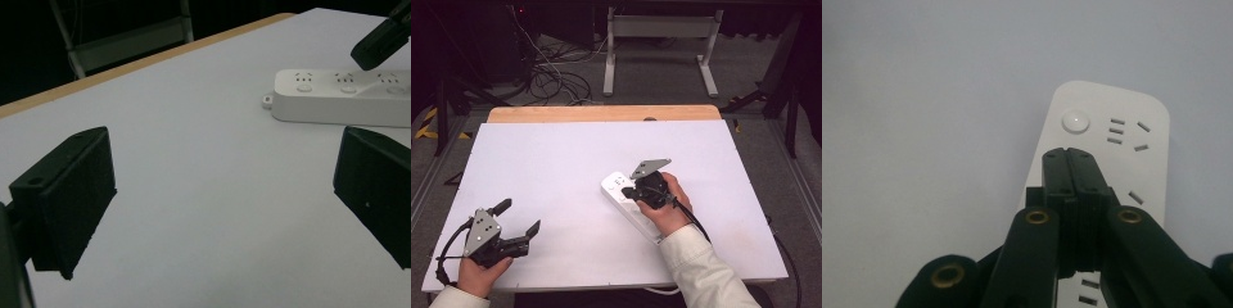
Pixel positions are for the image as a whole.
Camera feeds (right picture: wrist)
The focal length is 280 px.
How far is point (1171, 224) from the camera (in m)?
0.16
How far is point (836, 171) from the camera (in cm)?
17.4
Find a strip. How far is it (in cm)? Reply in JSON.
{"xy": [1148, 159], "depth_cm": 14.4}
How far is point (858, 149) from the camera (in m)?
0.18
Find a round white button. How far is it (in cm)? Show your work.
Pixel: (1075, 121)
Edges: (1062, 122), (1088, 122)
Span in the image = 1088 - 1062 = 26 px
Actual span ≈ 1.4 cm
Distance = focal length × actual span / span in the image = 280 × 1.4 / 26 = 15.1 cm
